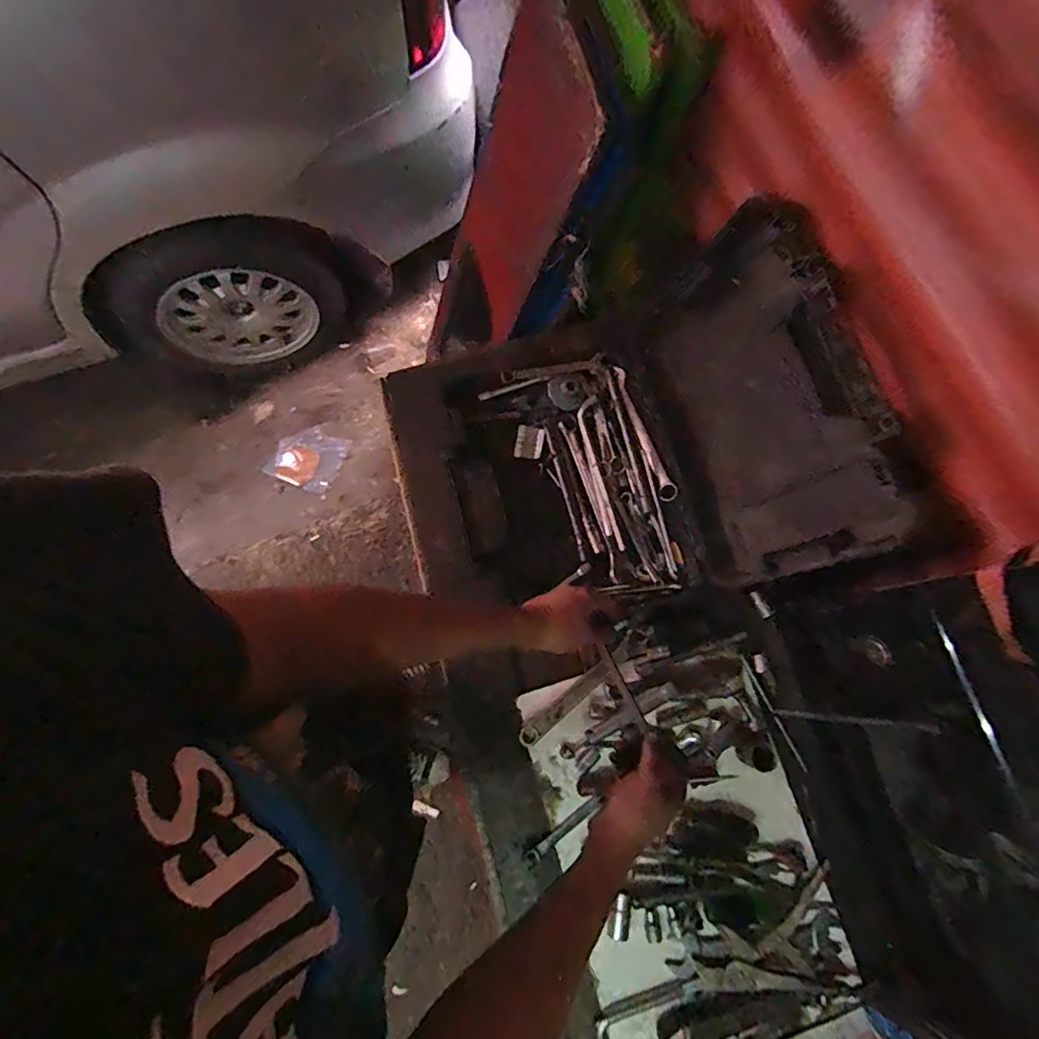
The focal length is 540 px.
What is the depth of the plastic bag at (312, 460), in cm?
166.9
